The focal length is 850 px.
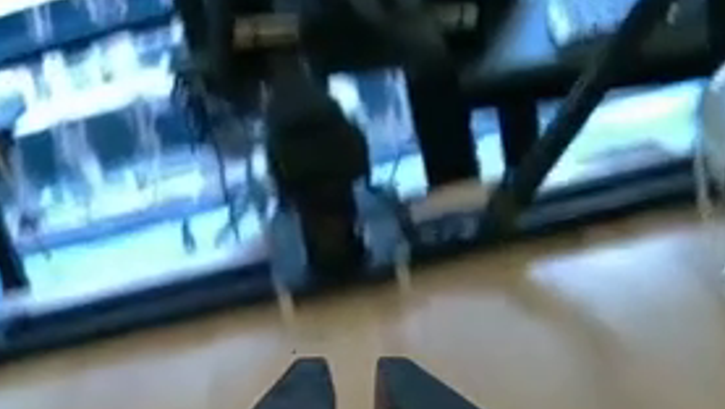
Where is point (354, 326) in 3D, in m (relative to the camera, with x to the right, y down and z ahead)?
(-0.008, 0.095, 0.660)

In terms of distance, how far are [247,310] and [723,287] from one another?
1.202ft

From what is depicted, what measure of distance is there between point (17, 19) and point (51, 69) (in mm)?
168

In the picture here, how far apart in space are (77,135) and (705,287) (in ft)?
7.168

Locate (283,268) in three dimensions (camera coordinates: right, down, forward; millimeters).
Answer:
(-70, 56, 730)

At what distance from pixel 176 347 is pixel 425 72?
33.0 cm

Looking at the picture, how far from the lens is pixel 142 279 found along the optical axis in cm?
78.5

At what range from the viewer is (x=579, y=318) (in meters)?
0.607

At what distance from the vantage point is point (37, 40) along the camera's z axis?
239.9 centimetres

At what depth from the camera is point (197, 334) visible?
27.76 inches

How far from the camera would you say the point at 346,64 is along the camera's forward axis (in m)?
0.519

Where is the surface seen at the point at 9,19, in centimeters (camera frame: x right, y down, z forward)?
(-102.6, -53.7, 237.6)

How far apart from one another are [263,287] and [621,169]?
1.065 ft

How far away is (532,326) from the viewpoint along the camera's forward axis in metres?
0.606

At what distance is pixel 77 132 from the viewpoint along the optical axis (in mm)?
2482

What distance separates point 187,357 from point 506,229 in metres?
0.292

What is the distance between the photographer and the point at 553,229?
2.414 ft

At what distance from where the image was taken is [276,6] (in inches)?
20.39
